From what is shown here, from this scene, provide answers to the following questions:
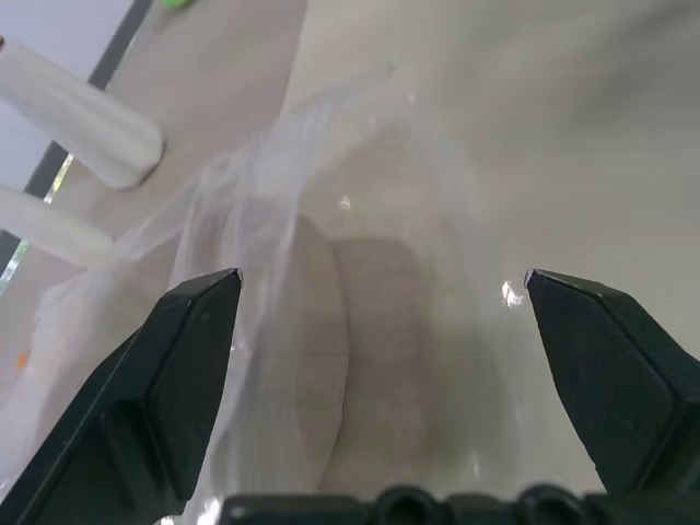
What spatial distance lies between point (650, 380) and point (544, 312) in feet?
0.110

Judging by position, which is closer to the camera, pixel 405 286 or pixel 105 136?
pixel 405 286

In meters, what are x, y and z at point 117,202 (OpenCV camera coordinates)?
(-0.204, -0.053, 0.375)

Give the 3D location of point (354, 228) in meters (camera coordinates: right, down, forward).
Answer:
(0.002, -0.014, 0.177)

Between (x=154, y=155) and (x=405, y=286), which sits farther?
(x=154, y=155)

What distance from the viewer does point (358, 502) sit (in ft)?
0.185

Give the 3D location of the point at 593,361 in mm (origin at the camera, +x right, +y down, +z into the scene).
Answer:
(44, 18, 77)

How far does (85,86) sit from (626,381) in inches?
13.61

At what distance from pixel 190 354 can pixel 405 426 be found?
8.9 cm

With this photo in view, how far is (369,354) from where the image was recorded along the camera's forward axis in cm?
15.5

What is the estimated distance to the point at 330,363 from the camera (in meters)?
0.157

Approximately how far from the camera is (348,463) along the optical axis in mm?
143

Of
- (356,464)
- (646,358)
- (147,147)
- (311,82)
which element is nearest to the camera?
(646,358)

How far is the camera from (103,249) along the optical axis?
293mm

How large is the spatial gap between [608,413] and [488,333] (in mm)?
64

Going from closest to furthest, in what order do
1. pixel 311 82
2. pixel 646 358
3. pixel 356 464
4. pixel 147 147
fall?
pixel 646 358
pixel 356 464
pixel 311 82
pixel 147 147

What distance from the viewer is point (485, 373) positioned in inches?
5.22

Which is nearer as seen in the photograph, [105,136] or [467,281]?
[467,281]

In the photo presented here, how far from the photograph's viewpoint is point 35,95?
0.272 metres

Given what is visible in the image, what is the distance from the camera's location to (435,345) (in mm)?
144

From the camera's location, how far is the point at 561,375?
89mm

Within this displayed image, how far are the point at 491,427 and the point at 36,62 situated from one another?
32.9 cm

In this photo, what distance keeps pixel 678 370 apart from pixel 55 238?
0.323 metres
